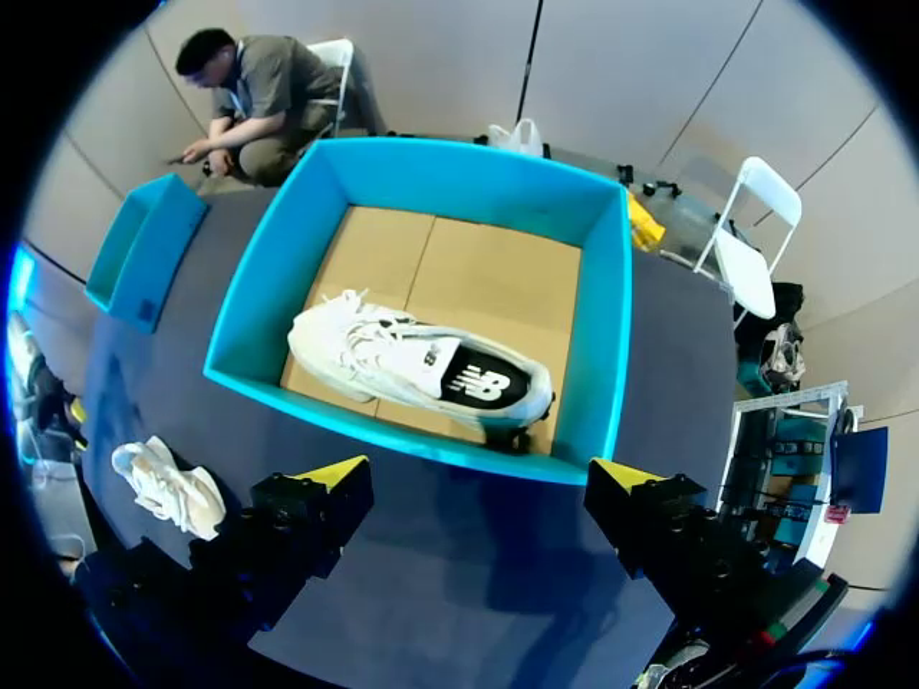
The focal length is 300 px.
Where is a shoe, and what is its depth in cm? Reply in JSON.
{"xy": [368, 350], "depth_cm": 25.9}
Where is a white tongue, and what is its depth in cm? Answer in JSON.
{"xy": [420, 359], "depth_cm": 24.3}
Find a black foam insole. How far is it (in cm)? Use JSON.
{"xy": [480, 381], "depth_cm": 30.6}
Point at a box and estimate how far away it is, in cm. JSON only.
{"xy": [480, 185], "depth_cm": 32.2}
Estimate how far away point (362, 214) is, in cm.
39.0
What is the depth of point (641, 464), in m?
0.341
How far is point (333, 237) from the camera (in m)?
0.380
